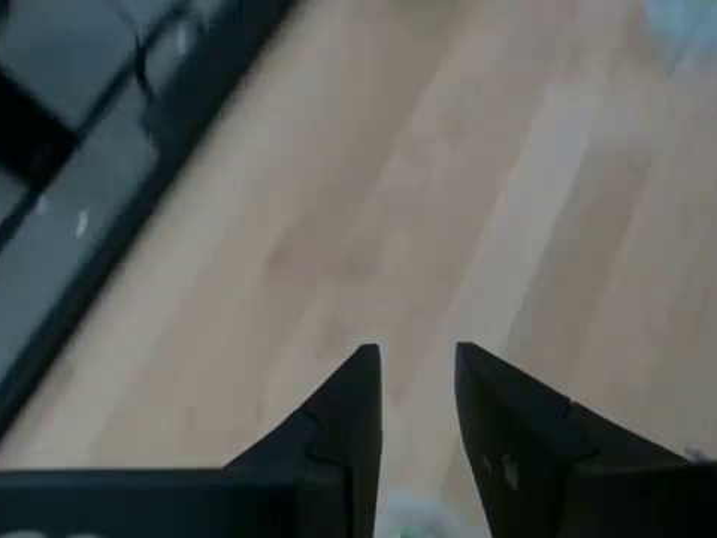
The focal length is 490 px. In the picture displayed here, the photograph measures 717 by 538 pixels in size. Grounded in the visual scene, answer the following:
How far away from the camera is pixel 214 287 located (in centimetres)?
37.4

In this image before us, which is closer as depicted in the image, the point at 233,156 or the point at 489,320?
the point at 489,320

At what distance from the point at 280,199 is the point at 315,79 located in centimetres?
12.1

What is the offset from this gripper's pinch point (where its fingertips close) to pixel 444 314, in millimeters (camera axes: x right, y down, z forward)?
(48, 12, 229)

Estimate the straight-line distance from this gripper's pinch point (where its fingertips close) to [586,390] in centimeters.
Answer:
24.5

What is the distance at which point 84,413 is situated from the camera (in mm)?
356

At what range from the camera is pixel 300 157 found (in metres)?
0.404

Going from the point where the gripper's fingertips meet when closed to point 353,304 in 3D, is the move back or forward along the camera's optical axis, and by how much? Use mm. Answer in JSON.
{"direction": "forward", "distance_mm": 242}

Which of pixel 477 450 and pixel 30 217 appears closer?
pixel 477 450

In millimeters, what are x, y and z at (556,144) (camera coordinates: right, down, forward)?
(154, -97, 372)

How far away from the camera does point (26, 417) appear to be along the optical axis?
36.1cm

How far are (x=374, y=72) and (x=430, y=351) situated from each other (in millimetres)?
250

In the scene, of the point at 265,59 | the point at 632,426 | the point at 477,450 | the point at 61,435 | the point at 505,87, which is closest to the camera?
the point at 477,450

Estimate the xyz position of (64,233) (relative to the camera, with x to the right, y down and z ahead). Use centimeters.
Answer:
(-89.0, -10.6, 147.4)

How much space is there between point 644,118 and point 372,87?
0.718 feet

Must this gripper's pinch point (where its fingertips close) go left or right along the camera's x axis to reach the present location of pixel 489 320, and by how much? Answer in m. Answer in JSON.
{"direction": "right", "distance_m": 0.078}

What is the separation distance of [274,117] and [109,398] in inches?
10.27

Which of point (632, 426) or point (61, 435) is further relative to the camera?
point (61, 435)

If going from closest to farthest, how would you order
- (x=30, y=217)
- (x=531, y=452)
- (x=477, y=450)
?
(x=531, y=452), (x=477, y=450), (x=30, y=217)

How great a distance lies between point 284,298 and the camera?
1.188 feet

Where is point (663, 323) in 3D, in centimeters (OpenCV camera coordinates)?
(20.2, 3.6, 31.3)

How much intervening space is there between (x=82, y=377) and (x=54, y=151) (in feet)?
4.906

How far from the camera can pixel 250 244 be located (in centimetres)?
38.3

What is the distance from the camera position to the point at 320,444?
63 mm

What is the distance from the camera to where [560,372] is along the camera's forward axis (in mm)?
312

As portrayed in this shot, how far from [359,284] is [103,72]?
1.741 metres

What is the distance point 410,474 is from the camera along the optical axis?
0.305 metres
